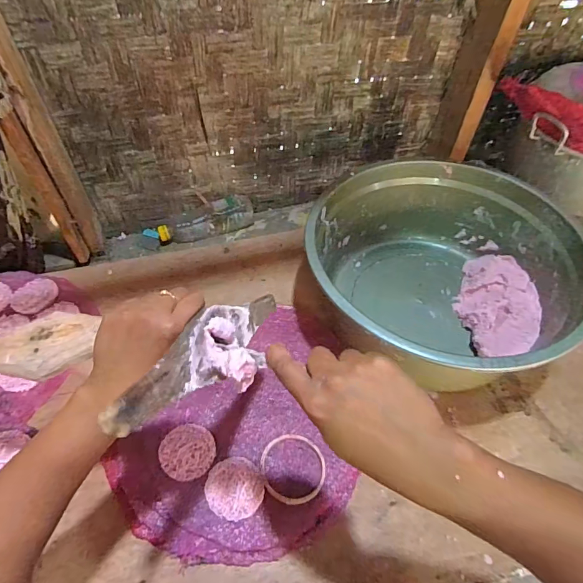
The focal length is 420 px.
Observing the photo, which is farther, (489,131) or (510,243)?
(489,131)

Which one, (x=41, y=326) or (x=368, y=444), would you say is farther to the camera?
(x=41, y=326)

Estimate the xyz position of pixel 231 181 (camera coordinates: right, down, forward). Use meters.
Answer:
(-0.144, -0.261, 0.973)

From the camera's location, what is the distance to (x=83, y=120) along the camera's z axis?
770 mm

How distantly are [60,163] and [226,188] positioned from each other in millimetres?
356

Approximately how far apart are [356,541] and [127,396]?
42.4cm

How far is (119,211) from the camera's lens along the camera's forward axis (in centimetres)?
95.7

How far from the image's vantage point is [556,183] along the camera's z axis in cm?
79.7

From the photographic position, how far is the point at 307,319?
2.466 feet

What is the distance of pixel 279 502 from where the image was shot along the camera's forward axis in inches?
22.06

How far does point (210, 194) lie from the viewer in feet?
3.217

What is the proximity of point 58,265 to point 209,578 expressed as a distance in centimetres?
72.3

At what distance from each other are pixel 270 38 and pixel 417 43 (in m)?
0.300

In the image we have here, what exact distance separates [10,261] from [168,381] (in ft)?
2.401

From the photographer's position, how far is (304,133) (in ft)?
3.034

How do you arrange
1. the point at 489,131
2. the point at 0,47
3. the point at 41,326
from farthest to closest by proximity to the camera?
1. the point at 489,131
2. the point at 0,47
3. the point at 41,326

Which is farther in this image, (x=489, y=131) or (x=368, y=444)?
(x=489, y=131)

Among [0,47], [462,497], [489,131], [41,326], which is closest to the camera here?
[462,497]

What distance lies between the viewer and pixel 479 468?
28.1 centimetres

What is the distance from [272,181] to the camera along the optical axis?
3.288 feet

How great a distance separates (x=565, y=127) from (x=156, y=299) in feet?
2.352

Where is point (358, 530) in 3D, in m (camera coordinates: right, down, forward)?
(0.085, 0.307, 0.558)

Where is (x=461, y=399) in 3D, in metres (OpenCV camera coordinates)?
(0.260, 0.165, 0.664)
